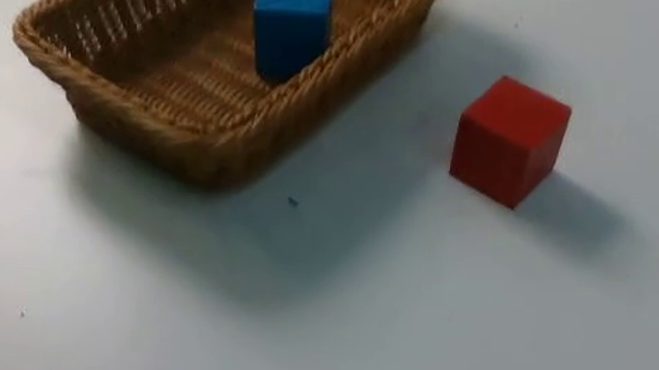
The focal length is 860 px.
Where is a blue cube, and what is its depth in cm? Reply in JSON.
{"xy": [291, 20], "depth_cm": 57.7}
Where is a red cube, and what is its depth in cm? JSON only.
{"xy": [507, 137], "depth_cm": 51.2}
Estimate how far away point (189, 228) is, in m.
0.54
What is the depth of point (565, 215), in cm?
54.0
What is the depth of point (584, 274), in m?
0.51
